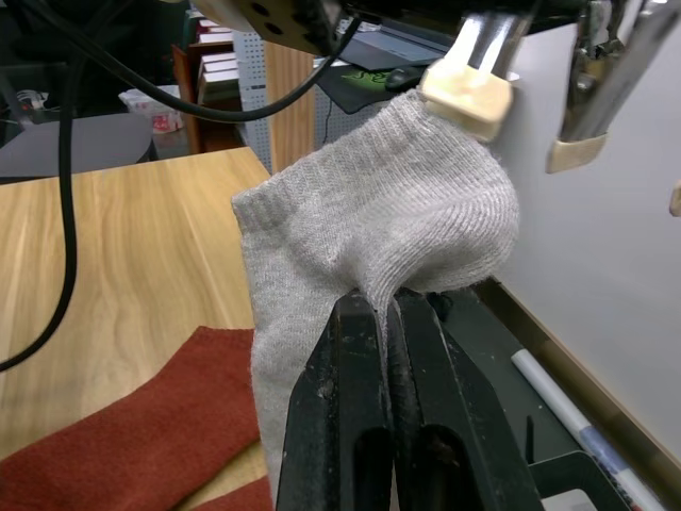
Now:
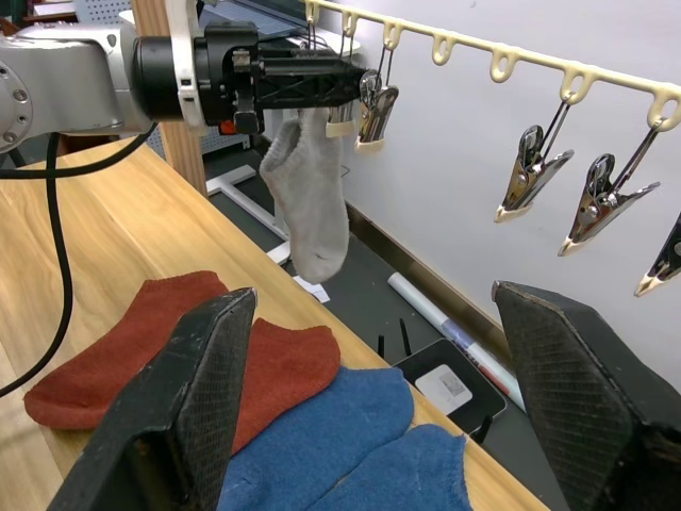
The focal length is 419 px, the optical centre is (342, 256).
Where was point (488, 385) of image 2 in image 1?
out of view
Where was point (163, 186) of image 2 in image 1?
hidden
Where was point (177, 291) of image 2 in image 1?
[235, 351]
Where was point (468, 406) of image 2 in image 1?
out of view
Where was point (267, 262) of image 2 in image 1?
hidden
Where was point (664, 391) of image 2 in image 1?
on the gripper
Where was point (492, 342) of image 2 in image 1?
[654, 473]
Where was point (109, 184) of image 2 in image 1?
[202, 195]
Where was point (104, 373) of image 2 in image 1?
[96, 465]
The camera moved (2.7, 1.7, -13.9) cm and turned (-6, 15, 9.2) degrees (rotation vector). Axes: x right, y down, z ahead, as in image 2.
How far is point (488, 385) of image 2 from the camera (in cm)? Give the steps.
Match in image 1: out of view, so can't triangulate
Depth ~ 103.4 cm
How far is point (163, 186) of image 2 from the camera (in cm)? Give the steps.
Match in image 1: hidden, so can't triangulate
Depth ~ 51.3 cm
